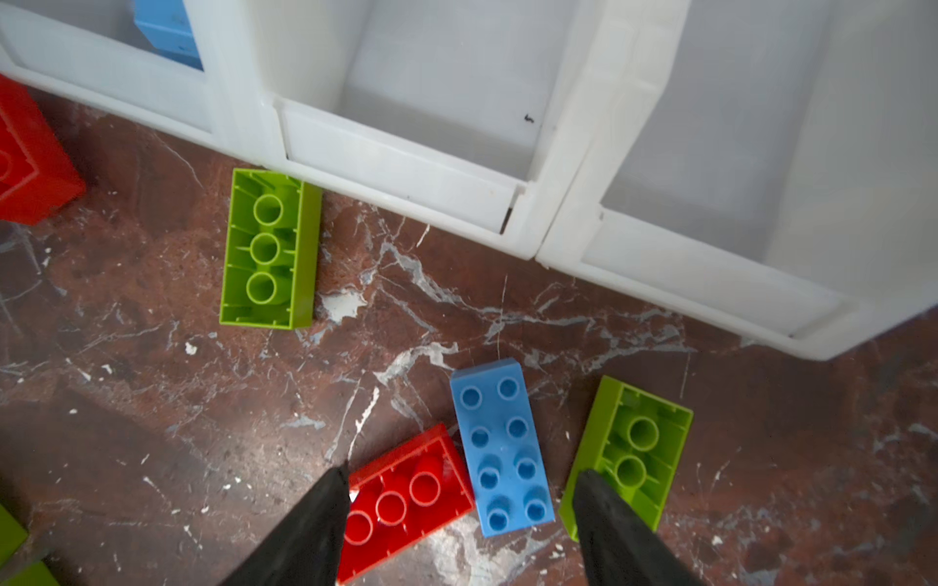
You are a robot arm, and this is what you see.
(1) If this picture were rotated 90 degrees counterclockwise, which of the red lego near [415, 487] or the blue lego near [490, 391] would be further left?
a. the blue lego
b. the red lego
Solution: a
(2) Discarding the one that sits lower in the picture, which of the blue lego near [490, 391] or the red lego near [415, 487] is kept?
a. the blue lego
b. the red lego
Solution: a
